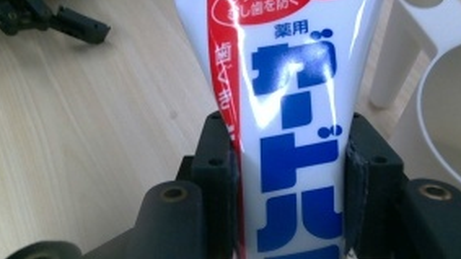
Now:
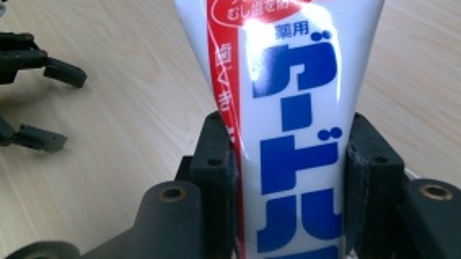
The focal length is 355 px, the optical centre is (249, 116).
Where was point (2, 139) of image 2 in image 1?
[39, 20]
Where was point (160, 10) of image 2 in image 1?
out of view
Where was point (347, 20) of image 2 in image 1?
moved
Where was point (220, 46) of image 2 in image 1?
moved
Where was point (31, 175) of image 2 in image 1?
[71, 67]
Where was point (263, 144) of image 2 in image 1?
moved
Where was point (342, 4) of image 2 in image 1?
moved
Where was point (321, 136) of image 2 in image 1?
moved
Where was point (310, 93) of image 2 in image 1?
moved
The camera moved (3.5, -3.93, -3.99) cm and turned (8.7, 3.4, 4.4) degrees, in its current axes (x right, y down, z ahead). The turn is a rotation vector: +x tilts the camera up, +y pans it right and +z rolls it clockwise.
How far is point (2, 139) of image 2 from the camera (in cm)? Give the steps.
In image 1: (39, 20)
Lens distortion: small
With the camera's turn undone = (39, 20) rotated by (-8.7, -3.4, -4.4) degrees = (11, 91)
Shift in y = 91 - 139 = -48 px
Pixels from centre = 91 - 116 = -25 px
Depth = (focal length · move down - pixels from centre · move ahead) / shift = (355 · (-3.93) - (-25) · (-3.99)) / (-48) = (-1395.15 - 99.75) / (-48) = -1494.9 / (-48) = 31.1 cm
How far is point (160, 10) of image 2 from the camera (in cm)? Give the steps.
In image 1: out of view, so can't triangulate
Depth ≈ 46.0 cm
